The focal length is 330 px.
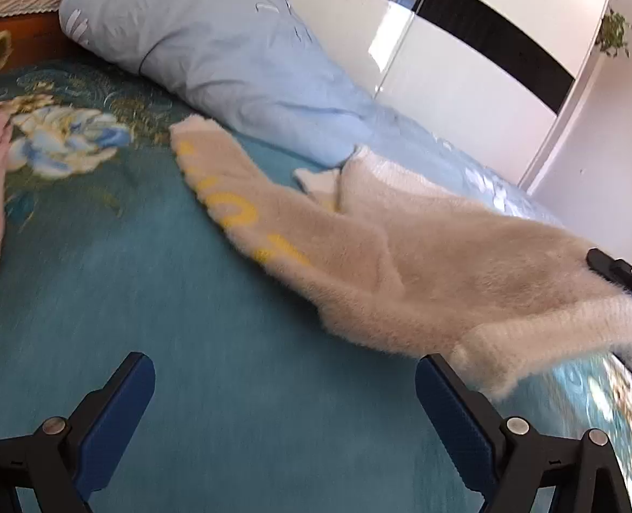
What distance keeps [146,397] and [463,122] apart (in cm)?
187.6

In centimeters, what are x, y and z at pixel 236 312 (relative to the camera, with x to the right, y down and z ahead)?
(-5.6, 4.0, 22.9)

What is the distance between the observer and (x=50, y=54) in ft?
1.541

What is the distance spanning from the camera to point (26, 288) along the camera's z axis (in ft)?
0.512

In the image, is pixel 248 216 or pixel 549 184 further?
pixel 549 184

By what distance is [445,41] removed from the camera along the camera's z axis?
1.331 metres

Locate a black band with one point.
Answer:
(472, 31)

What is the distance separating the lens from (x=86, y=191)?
0.253 m

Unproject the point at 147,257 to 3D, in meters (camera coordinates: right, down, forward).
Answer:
(-0.127, 0.000, 0.230)

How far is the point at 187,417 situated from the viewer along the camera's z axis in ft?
0.505

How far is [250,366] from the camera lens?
0.198 meters

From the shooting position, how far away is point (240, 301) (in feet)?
0.783

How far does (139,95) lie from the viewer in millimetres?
481

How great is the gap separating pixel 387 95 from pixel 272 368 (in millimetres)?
1649

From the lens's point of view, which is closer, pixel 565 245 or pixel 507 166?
pixel 565 245

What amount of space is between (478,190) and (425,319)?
0.598 metres

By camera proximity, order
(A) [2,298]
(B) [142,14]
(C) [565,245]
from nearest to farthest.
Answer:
(A) [2,298], (C) [565,245], (B) [142,14]

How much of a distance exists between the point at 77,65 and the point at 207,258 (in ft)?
2.067
